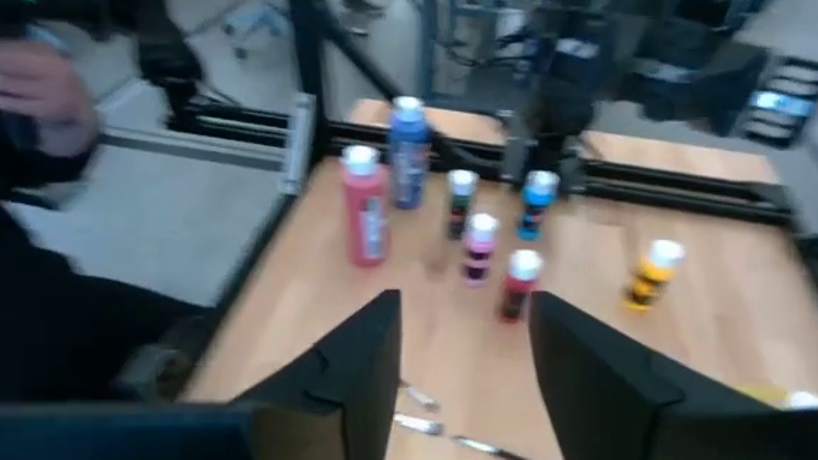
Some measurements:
Question: If the red bottle at 524,264 slides left in the image, does the sideways gap between it and the pink bottle at 365,172 get smaller?
Answer: Yes.

Question: In a copy of this image mirrored top-to-bottom, is the pink bottle at 365,172 to the left or right of the red bottle at 524,264?
Answer: Left.

Question: If someone viewed this photo upside down, would the red bottle at 524,264 look lower than the pink bottle at 365,172 to them?
Answer: No.

Question: If you slide a card upward over the picture from the bottom, which of the pink bottle at 365,172 or the red bottle at 524,264 disappears later?
Answer: The pink bottle.

